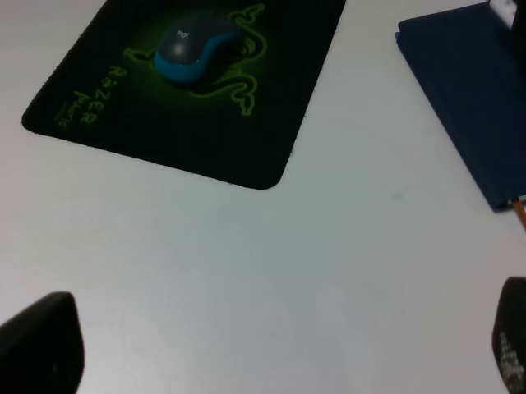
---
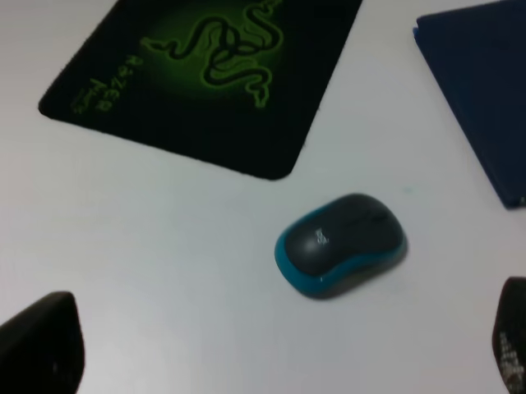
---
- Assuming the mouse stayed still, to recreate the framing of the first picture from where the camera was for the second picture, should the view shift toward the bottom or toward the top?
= toward the bottom
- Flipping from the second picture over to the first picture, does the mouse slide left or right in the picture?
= left
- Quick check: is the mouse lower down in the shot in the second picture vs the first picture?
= yes
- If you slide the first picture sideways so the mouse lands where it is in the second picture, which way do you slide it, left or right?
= right
